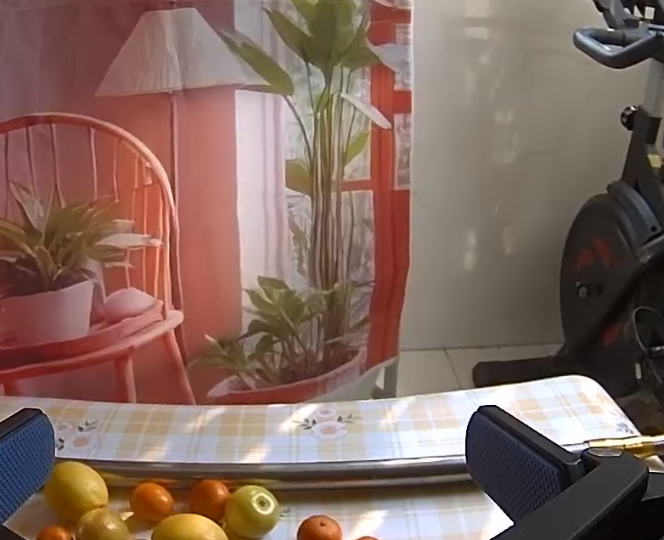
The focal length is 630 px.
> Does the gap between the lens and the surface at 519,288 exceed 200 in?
no
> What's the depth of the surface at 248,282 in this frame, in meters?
1.070 m
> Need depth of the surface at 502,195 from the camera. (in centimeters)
162.0 cm
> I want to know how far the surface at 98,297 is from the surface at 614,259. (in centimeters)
106.2 cm
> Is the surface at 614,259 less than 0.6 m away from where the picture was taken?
no
